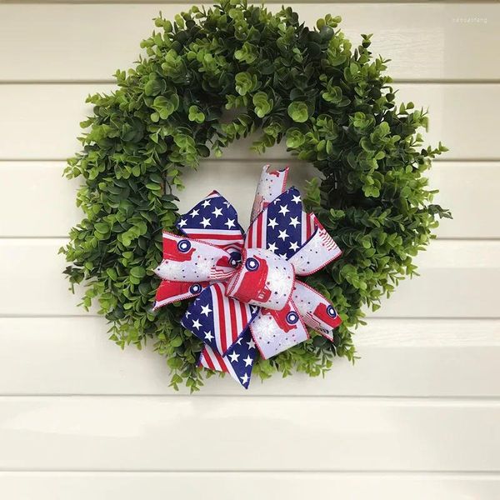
Distance of the patriotic bow @ column 248, row 277 relative to the spot at pixel column 70, row 391? Use millimeters. Number only. Answer: 287
Out of the spot at pixel column 70, row 391 and the patriotic bow @ column 248, row 277, which is closer in? Answer: patriotic bow @ column 248, row 277
Need depth of the spot at pixel column 351, row 220 from the camera. Use millimeters. Number only. Answer: 815
Please compute the straight-line distance between the spot at pixel column 351, row 220 and the spot at pixel column 12, row 146. Use millimeters. Number only. Answer: 400
